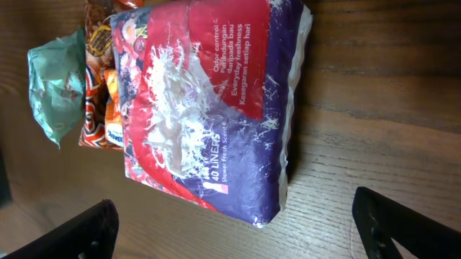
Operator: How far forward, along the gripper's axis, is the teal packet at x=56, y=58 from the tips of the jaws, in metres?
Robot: That'd be 0.152 metres.
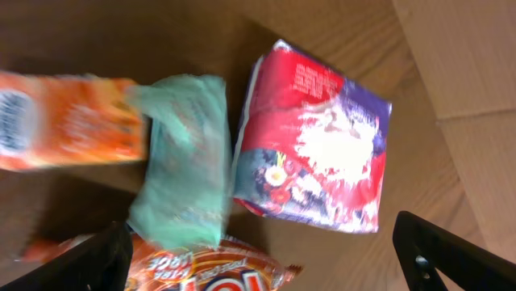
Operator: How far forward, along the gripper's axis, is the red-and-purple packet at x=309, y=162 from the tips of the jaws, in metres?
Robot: That'd be 0.094 metres.
